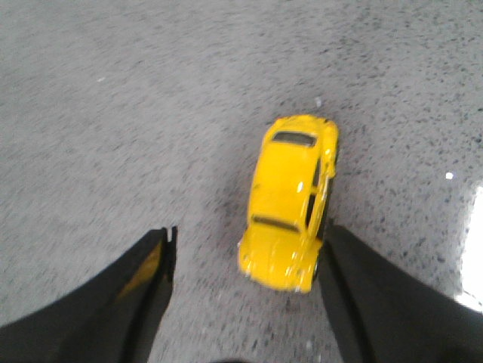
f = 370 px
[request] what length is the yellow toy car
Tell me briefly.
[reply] About 0.108 metres.
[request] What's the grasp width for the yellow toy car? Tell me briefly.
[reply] Probably around 0.046 metres.
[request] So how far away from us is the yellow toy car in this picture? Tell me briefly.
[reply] 0.214 metres, roughly.
